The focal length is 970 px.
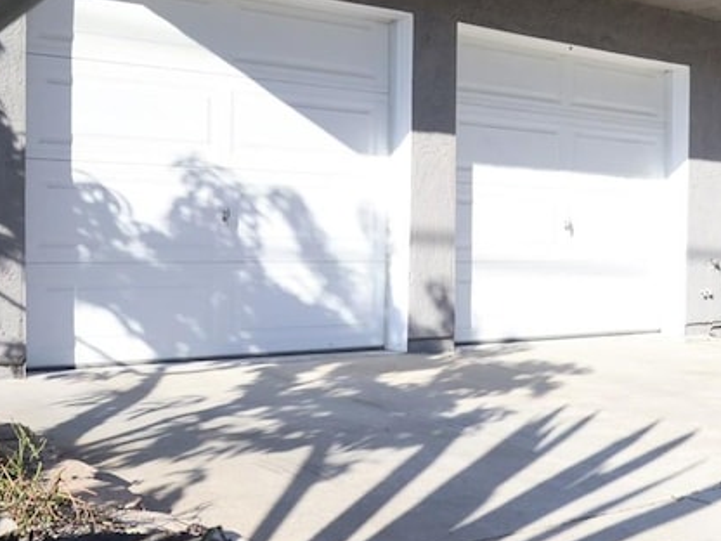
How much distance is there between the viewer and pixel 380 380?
22.3ft

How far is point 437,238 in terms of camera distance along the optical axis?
8.22m

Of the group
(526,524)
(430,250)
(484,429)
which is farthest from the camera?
(430,250)

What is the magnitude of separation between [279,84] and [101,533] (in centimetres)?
548

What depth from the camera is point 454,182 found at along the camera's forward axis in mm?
8377

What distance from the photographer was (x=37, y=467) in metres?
3.69

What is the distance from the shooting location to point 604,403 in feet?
20.4

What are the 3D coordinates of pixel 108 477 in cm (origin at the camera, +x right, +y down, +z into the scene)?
(-98, 80, 380)

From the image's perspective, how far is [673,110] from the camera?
34.0ft

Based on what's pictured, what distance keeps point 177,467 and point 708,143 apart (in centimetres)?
793

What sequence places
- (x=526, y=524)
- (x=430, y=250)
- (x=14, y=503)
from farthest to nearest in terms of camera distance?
(x=430, y=250), (x=526, y=524), (x=14, y=503)

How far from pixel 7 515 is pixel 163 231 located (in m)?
4.28

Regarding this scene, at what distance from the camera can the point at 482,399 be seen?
20.4 feet

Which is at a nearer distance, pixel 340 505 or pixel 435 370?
pixel 340 505

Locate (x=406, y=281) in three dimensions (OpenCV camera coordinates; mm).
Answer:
(384, 94, 8093)

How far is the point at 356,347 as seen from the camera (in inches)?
321

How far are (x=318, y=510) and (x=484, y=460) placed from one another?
1.18 metres

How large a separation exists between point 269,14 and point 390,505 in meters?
4.82

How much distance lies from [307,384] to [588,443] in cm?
213

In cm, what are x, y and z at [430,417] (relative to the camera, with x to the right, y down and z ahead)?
(41, 85, 566)

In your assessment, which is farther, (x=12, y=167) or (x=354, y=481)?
(x=12, y=167)

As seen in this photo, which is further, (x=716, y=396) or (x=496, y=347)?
(x=496, y=347)

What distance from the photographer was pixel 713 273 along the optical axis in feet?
34.3
